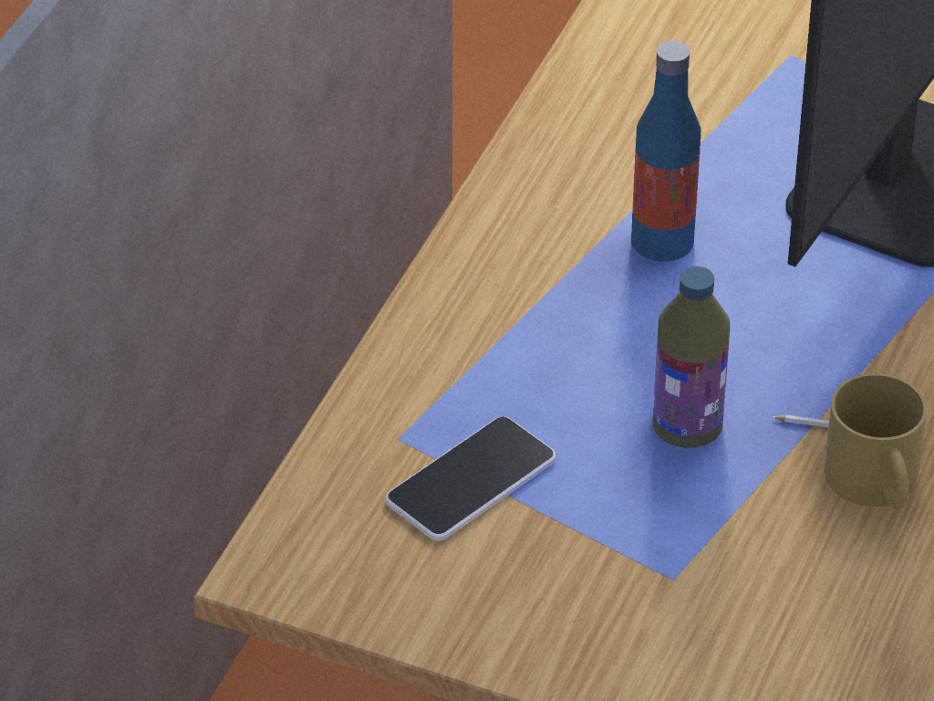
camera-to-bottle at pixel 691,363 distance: 3.1 m
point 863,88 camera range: 3.2 m
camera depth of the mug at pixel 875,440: 3.0 m
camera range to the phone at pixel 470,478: 3.1 m
